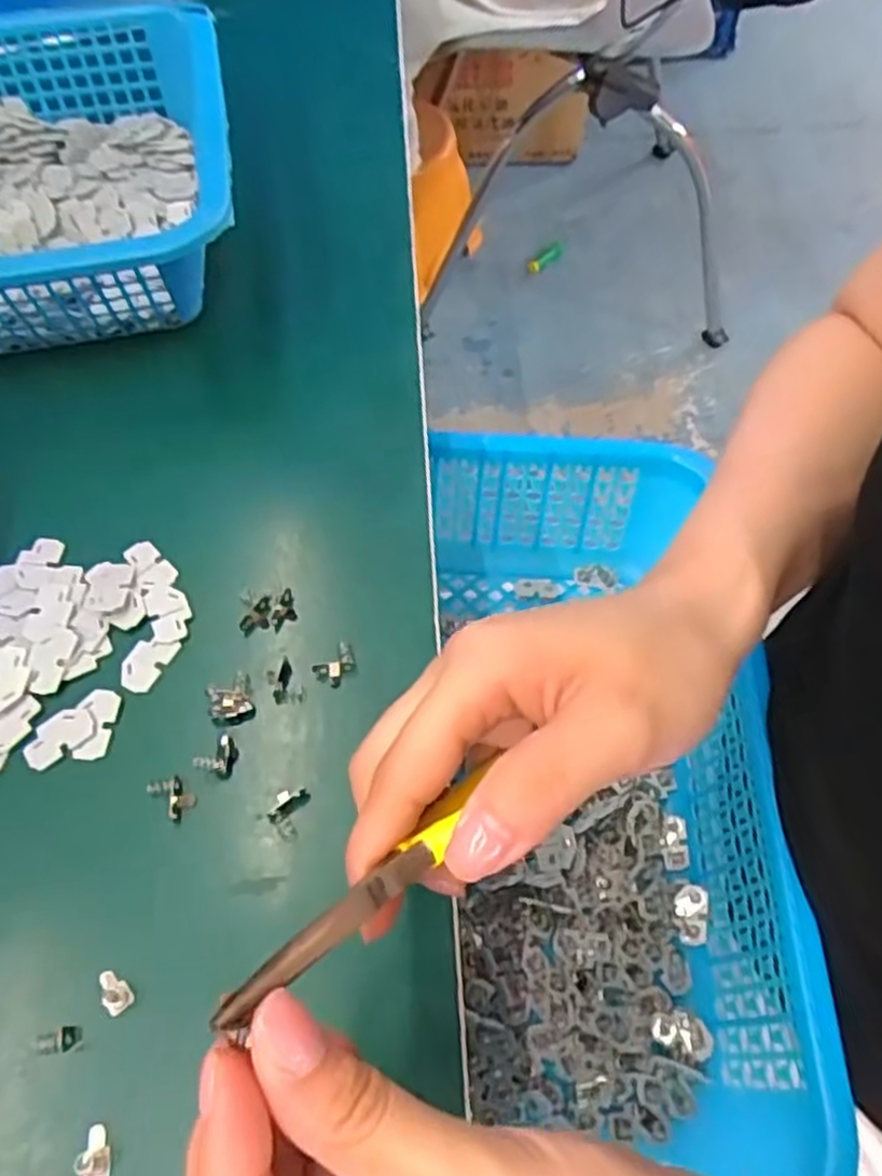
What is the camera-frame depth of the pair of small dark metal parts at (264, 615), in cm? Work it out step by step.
Opposite edges: (239, 626), (295, 607)
Real size across the view ≈ 2.4 cm
Size in the image = √((295 − 239)² + (626 − 607)²) = 59 px
Focal length ≈ 810 px
Distance from the camera = focal length × real size / size in the image = 810 × 2.4 / 59 = 32.9 cm
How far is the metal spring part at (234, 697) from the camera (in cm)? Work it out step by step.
Opposite edges: (239, 673), (249, 720)
Real size across the view ≈ 1.8 cm
Size in the image = √((249 − 239)² + (720 − 673)²) = 48 px
Distance from the camera = focal length × real size / size in the image = 810 × 1.8 / 48 = 30.4 cm
